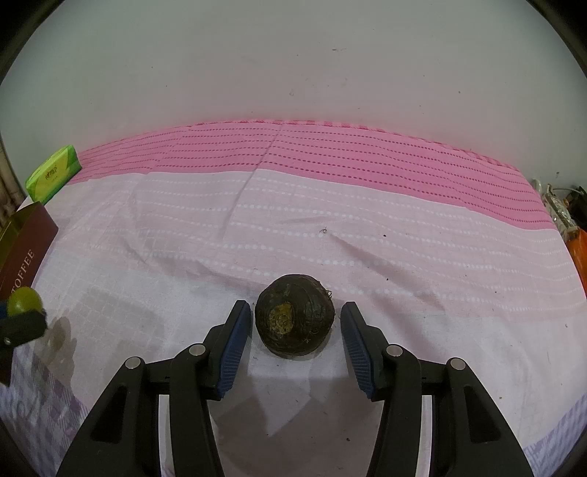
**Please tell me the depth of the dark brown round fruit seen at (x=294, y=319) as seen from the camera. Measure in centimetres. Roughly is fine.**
10

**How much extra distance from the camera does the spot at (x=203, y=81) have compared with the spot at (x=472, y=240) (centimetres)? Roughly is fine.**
10

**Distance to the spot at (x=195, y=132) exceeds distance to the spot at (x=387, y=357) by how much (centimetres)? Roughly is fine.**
22

